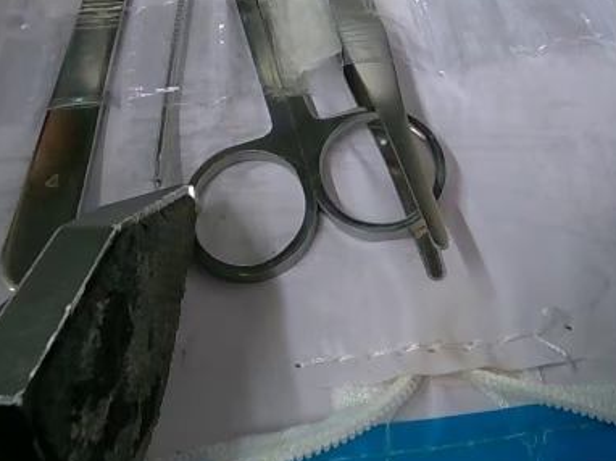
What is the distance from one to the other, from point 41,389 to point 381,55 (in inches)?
3.34

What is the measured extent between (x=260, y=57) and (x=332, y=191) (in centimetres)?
3.6

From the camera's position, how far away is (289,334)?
0.095 metres

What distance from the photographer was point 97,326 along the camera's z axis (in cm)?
6.8

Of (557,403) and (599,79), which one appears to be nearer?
(557,403)

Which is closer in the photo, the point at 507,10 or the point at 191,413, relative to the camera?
the point at 191,413

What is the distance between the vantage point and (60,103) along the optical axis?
12.0cm

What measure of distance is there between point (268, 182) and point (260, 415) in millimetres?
40

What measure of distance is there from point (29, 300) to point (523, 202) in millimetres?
75

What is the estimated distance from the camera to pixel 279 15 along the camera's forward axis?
13.0 cm

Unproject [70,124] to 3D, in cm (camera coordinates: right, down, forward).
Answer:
(-4.3, -1.9, 11.6)

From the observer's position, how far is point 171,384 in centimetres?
9.1

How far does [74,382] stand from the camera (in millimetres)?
64

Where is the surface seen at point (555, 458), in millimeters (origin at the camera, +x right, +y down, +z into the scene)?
(32, 30, 83)

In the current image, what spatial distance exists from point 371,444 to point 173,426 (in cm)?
2.6

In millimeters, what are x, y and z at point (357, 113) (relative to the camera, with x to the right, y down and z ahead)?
(9, -21, 114)

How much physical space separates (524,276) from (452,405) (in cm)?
2.4

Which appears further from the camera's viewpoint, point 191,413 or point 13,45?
point 13,45

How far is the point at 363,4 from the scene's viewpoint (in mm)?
128

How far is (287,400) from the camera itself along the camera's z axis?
89 millimetres

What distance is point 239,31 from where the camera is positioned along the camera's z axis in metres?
0.130
